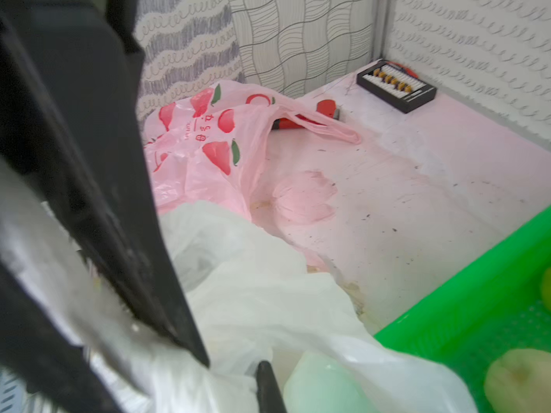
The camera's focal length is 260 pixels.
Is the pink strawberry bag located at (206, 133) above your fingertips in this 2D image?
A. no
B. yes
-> B
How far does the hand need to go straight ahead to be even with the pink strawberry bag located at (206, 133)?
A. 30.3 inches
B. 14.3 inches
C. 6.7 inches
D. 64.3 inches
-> B
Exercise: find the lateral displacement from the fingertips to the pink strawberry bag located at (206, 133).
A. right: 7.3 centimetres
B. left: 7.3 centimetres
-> B
